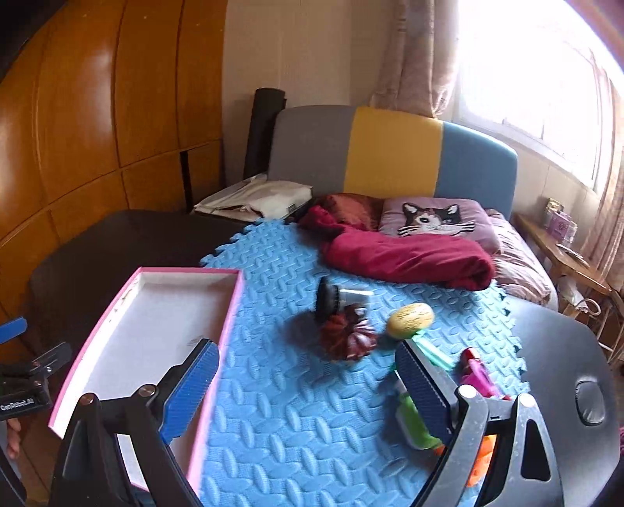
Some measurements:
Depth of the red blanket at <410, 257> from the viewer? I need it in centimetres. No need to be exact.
38 cm
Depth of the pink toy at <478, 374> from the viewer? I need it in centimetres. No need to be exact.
18 cm
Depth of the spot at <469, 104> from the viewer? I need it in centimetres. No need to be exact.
77 cm
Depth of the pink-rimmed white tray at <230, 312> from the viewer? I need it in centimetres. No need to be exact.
26 cm
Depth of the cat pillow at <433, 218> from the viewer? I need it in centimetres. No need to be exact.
68 cm
